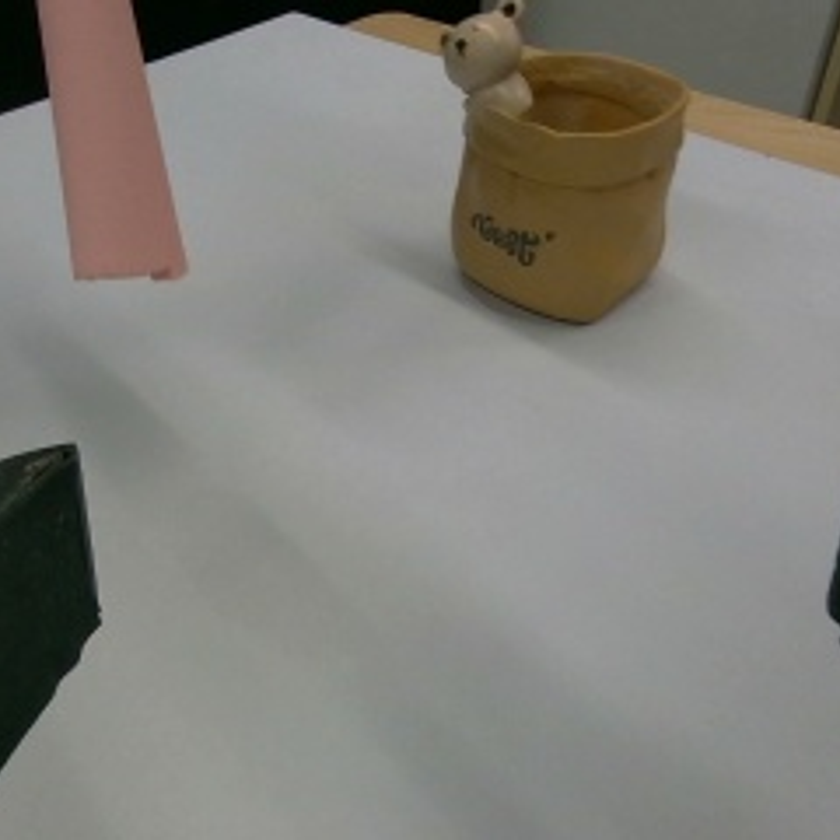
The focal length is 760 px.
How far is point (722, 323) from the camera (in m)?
0.29
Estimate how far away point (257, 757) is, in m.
0.18
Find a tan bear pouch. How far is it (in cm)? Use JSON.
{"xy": [568, 180], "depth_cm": 25.5}
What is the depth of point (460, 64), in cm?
25.8
